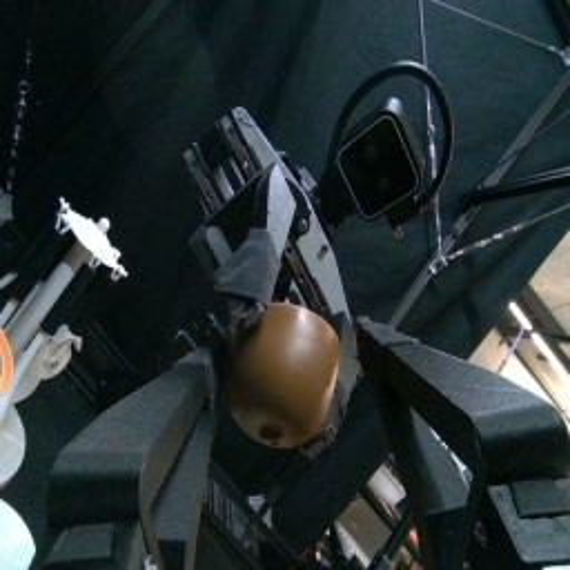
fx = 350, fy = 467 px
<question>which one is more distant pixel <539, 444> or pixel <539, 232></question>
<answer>pixel <539, 232></answer>
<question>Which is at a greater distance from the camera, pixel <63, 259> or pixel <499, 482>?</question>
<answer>pixel <63, 259></answer>
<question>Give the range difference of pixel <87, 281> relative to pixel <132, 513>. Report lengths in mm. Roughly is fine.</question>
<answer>290</answer>
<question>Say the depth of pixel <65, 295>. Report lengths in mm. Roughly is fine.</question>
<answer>355</answer>
